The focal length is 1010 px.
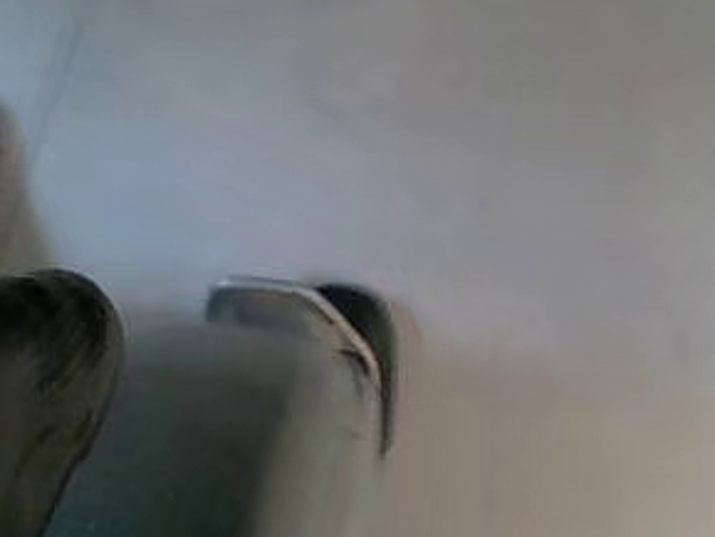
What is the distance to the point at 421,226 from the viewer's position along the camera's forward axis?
1.942 ft

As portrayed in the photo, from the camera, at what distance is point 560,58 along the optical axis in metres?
0.574

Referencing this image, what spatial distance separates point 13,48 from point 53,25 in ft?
0.095

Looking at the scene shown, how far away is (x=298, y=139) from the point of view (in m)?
0.588

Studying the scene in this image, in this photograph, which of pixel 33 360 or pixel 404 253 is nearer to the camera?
pixel 33 360

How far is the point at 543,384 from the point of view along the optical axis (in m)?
0.594

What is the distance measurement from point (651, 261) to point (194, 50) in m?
0.295

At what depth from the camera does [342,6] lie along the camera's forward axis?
57.9cm

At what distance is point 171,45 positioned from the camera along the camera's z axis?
59.0cm

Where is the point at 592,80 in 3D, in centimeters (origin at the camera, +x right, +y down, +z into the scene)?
(13.5, -10.9, 57.5)

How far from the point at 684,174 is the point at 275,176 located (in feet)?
0.776

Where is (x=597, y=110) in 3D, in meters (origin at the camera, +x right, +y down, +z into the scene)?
(0.139, -0.092, 0.578)

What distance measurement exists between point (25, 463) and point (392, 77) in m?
0.515

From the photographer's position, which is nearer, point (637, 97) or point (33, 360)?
point (33, 360)

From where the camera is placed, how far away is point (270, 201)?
0.593m

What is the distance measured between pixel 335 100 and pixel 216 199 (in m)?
0.092

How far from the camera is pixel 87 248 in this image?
60.7 centimetres

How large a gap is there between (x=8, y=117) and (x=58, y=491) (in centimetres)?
55.5

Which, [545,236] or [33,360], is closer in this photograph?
[33,360]

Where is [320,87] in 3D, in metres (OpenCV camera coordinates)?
(-0.022, -0.107, 0.585)

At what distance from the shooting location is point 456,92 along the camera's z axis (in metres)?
0.581
